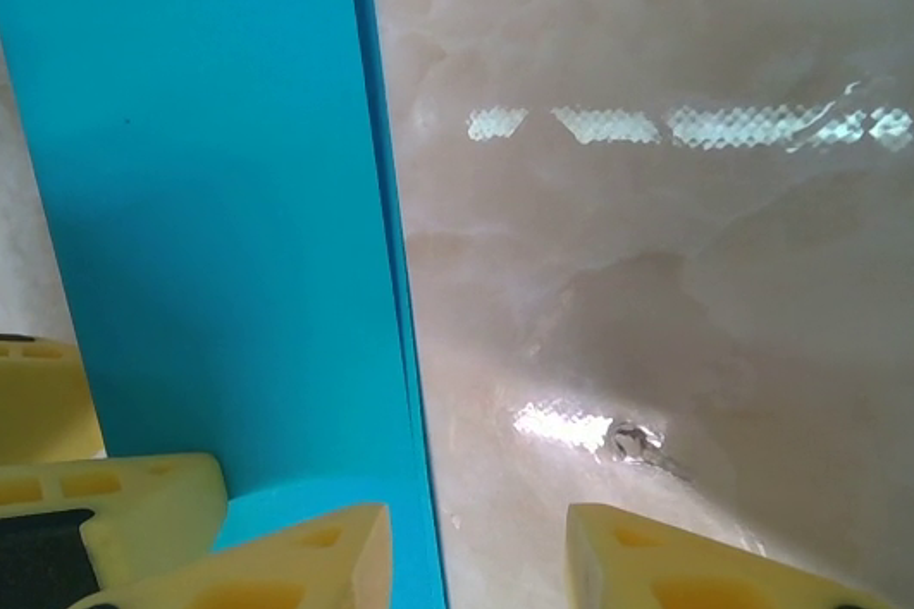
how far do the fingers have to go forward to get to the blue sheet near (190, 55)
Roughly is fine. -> 6cm.
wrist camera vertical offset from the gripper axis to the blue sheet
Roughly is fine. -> I'd say 6cm up.
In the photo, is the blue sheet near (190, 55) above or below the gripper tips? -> In the photo, the blue sheet near (190, 55) is above the gripper tips.
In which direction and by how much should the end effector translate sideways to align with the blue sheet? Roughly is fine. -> My estimate is 5cm left.
